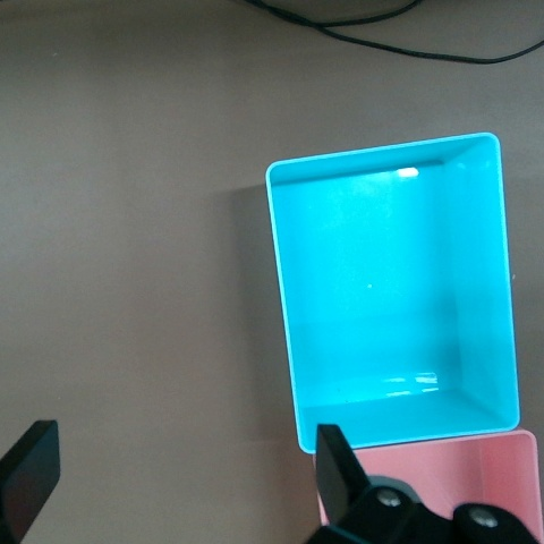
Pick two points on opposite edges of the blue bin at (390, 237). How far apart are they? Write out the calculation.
Physical size: about 25.3 cm
Opposite edges: (282, 306), (509, 280)
Size in pixels = sqrt((509 - 282)^2 + (306 - 280)^2) = 228 px
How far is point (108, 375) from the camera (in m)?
0.58
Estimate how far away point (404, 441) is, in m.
0.47
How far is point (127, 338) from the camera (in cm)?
57.8
